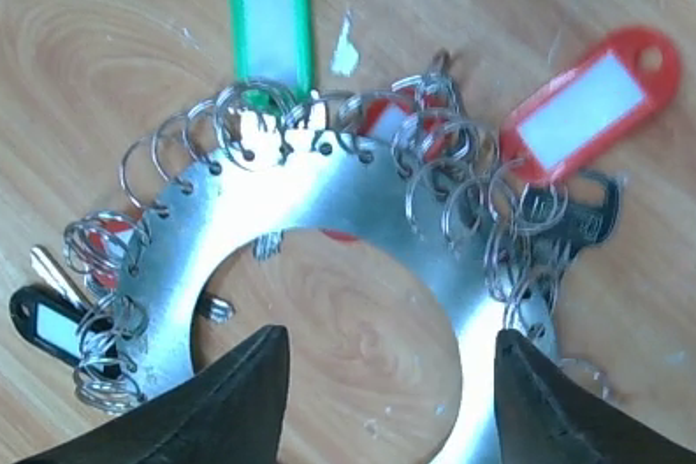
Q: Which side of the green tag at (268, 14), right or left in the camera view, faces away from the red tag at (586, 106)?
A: Left
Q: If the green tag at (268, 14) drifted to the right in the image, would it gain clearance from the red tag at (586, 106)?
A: No
